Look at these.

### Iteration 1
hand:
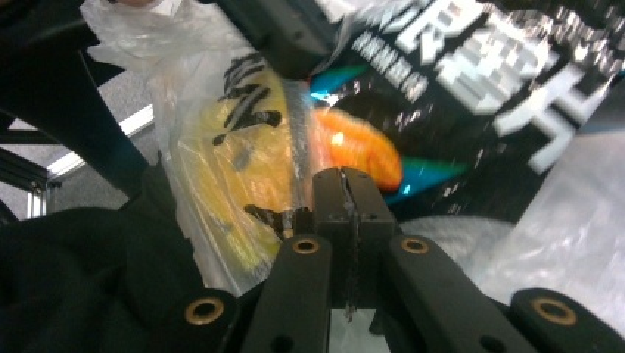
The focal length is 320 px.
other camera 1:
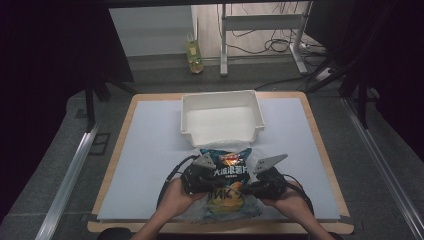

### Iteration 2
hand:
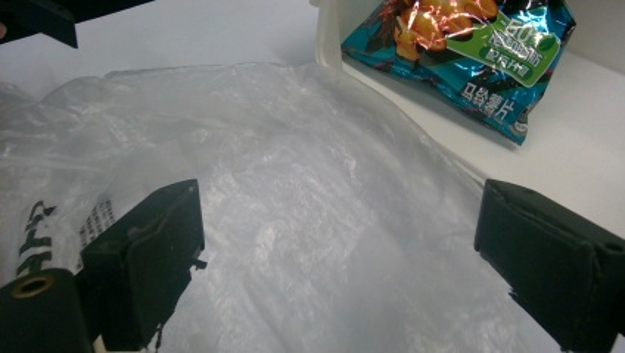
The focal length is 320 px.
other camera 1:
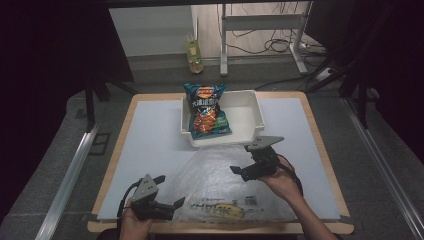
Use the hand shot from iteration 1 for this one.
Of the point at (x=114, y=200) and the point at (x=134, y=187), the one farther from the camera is the point at (x=114, y=200).
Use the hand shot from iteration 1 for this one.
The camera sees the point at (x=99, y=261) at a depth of 28.6 cm.
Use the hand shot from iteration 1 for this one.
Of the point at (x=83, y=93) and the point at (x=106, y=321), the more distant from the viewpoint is the point at (x=83, y=93).
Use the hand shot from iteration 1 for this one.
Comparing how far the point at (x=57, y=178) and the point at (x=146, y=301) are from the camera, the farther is the point at (x=57, y=178).
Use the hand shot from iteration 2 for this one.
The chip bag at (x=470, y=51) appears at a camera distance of 21.6 cm.
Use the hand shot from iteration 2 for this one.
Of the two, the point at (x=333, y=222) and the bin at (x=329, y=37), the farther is the bin at (x=329, y=37).
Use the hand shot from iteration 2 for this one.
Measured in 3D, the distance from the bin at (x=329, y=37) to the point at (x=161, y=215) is 21.9 cm.
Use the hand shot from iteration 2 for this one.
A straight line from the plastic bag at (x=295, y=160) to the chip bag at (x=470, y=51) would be 14.1 cm long.
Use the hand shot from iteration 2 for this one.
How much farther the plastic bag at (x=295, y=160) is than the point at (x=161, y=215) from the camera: 15.6 cm.
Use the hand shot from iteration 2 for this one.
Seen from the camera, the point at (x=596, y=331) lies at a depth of 6.1 cm.
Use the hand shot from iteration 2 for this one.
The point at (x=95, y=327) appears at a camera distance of 6.0 cm.
